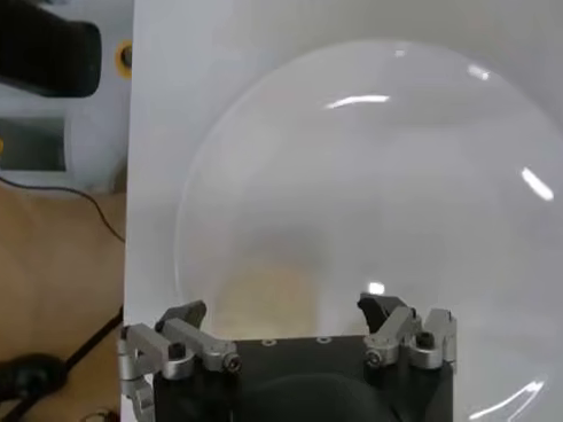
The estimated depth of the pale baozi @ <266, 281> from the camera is 12.0 inches.
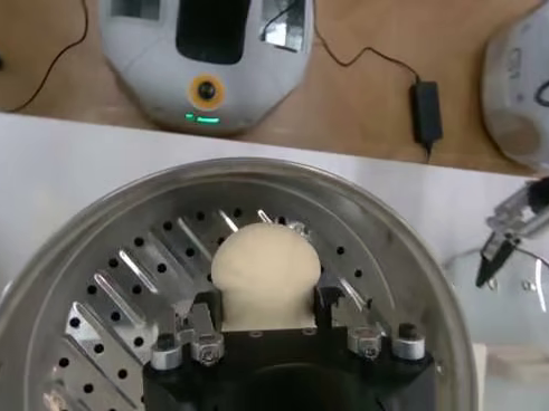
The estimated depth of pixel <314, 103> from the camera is 49.1 inches.
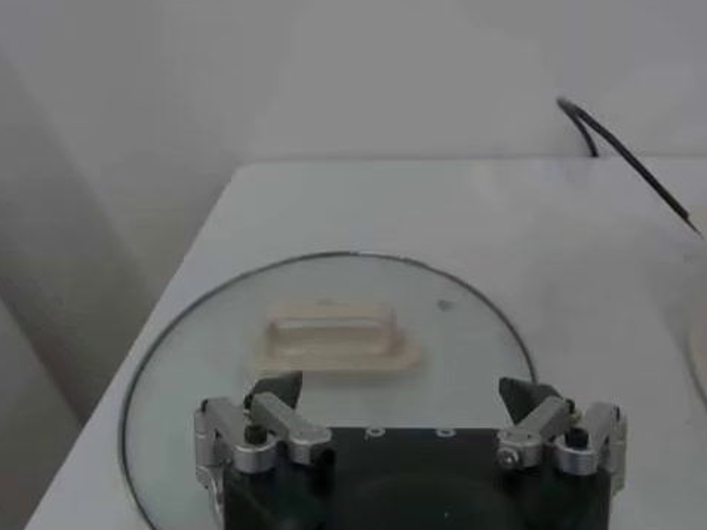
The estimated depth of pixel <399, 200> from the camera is 20.5 inches.
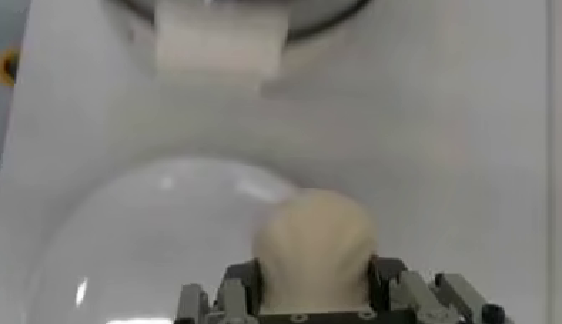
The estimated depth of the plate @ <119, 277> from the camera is 18.1 inches.
